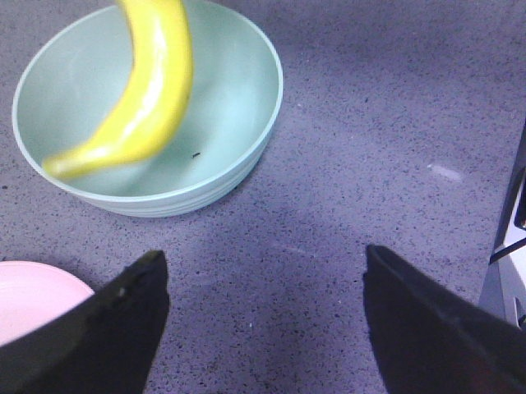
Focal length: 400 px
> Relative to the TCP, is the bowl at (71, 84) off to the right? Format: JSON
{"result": false}
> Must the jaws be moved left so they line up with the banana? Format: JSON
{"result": true}
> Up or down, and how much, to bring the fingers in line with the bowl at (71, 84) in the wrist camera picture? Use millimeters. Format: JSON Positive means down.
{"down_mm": -28}
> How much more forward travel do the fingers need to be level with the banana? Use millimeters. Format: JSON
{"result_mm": 146}
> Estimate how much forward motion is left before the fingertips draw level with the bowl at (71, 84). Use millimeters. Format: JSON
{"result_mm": 251}
